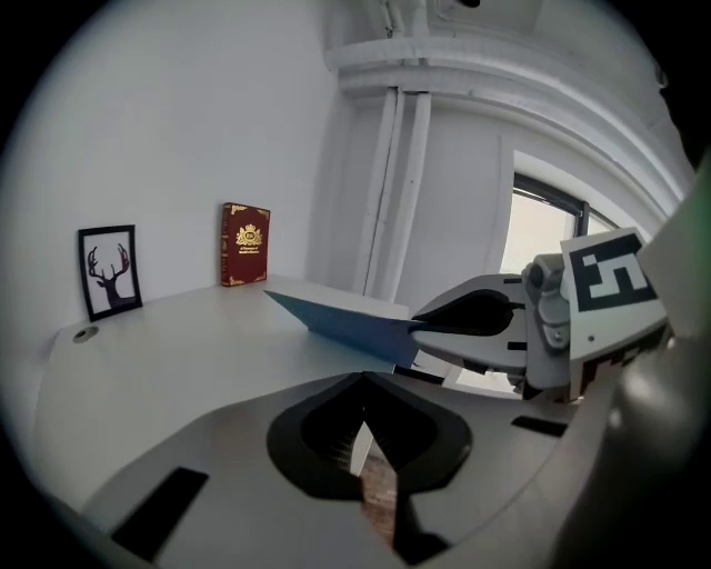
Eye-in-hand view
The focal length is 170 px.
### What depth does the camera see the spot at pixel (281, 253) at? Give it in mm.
741 millimetres

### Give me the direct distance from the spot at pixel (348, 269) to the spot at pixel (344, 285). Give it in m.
0.119 metres

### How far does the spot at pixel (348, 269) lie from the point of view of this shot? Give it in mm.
1194 millimetres

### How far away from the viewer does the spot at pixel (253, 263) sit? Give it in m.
0.562 metres

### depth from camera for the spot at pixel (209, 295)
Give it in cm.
39.9 centimetres

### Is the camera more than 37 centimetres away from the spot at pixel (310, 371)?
no

